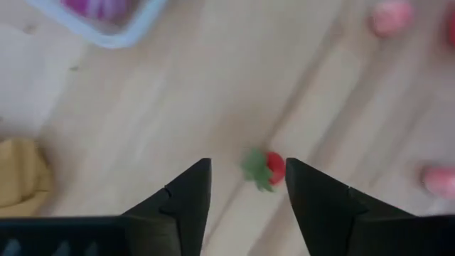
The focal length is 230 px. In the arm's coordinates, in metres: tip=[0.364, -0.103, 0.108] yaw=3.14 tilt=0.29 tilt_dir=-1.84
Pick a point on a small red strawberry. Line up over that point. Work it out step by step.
Small red strawberry: at (264, 168)
Going straight down, the gripper lands at: (231, 142)
Offset right in the image ~ 0.032 m
Offset up in the image ~ -0.025 m
Image right, in the arm's axes = (cos(yaw), sin(yaw)) = (cos(3.14), sin(3.14)) = (-1.000, 0.002)
Image up, in the arm's axes = (-sin(yaw), cos(yaw)) = (-0.002, -1.000)
Move = offset right * image right + offset up * image up = 0.032 * (-1.000, 0.002) + (-0.025) * (-0.002, -1.000) = (-0.032, 0.025) m
Goal = tip + move = (0.364, -0.103) + (-0.032, 0.025) = (0.332, -0.078) m
Length of the move = sqrt((-0.032)**2 + 0.025**2) = 0.041 m
Lined up already (within 0.02 m)? 0.041 >= 0.02, so no
